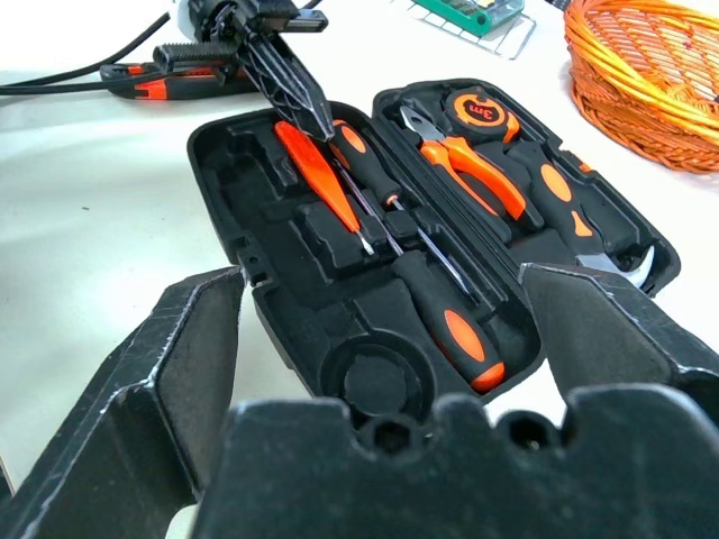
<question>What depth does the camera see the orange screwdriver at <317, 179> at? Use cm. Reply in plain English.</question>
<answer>The camera is separated from the orange screwdriver at <317, 179> by 28.9 cm.</answer>
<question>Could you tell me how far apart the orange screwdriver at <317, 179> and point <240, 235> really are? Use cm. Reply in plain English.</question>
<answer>The estimated distance from point <240, 235> to the orange screwdriver at <317, 179> is 6.9 cm.</answer>
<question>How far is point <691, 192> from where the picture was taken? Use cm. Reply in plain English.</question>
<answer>Seen from the camera, point <691, 192> lies at a depth of 39.0 cm.</answer>
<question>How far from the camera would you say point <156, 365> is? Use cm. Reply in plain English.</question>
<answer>The camera is separated from point <156, 365> by 6.0 cm.</answer>
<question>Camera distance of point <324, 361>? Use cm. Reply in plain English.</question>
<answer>The depth of point <324, 361> is 21.8 cm.</answer>
